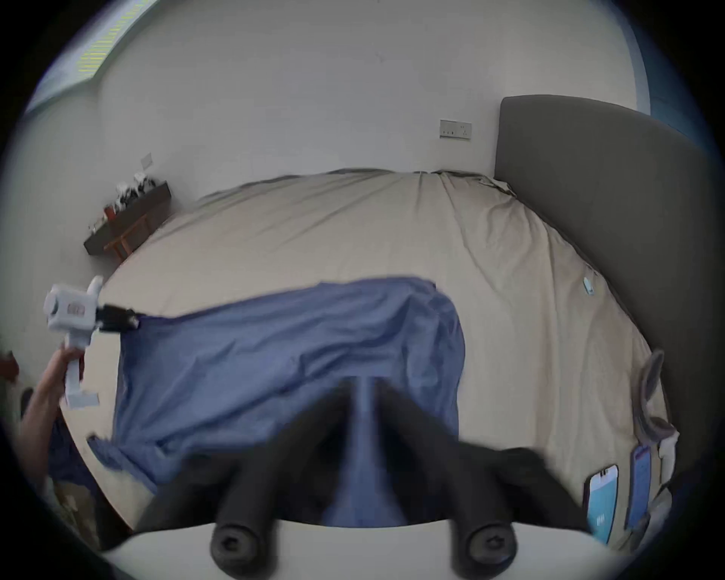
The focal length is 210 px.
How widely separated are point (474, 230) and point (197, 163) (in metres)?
1.66

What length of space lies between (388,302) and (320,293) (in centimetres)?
12.2

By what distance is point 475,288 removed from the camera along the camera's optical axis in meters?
0.37

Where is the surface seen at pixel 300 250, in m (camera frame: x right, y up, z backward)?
(-0.148, 0.096, -0.498)

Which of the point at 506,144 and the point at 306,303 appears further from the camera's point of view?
the point at 506,144

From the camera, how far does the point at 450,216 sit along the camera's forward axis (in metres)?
0.59

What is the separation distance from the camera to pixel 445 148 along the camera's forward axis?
0.94m

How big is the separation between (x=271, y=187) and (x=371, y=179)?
1.740 feet

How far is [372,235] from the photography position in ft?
1.72

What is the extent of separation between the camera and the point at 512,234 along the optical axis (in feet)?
1.67

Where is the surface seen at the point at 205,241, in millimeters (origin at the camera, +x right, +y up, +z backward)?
(-544, 170, -608)

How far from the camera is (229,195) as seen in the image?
1.02 metres

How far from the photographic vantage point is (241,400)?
8.52 inches

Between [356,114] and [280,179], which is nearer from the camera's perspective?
[356,114]

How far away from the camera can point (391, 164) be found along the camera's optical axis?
1.05 m

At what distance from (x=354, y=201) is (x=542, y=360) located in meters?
0.70

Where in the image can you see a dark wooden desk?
[125, 224]

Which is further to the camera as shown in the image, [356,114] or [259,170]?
[259,170]
